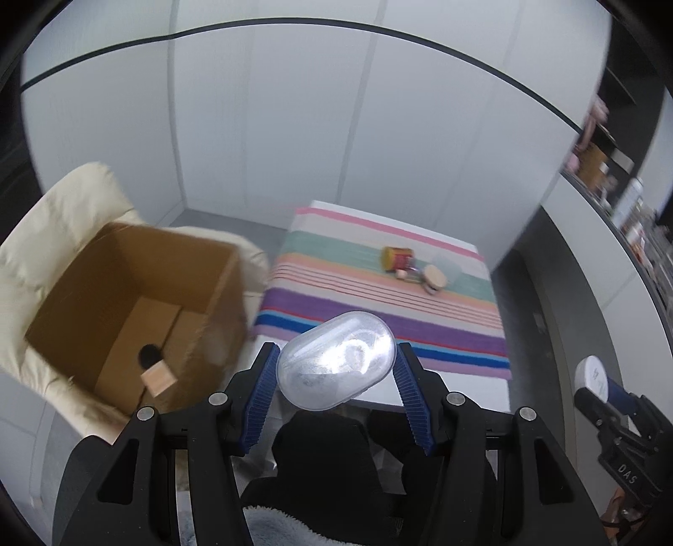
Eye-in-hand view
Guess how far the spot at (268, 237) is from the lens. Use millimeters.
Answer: 1249 mm
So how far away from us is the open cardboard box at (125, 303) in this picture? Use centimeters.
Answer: 42.1 cm
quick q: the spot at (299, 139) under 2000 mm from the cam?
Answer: yes
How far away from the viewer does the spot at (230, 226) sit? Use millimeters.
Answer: 1254 mm
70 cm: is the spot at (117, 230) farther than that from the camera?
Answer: no
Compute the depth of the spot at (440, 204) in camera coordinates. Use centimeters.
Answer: 101.6 cm
